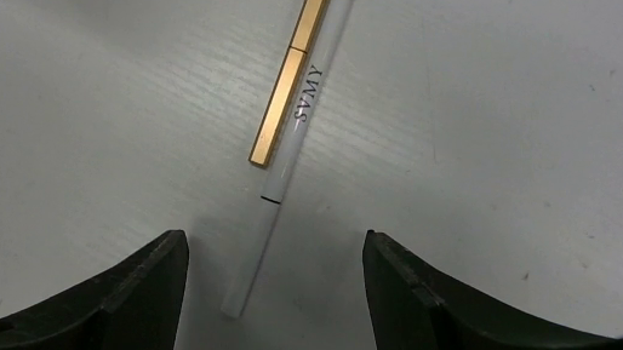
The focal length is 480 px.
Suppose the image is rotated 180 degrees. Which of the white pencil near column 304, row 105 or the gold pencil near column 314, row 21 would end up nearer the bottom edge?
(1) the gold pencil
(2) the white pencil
1
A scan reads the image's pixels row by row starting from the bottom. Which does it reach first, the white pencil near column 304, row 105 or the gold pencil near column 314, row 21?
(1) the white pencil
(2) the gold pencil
1
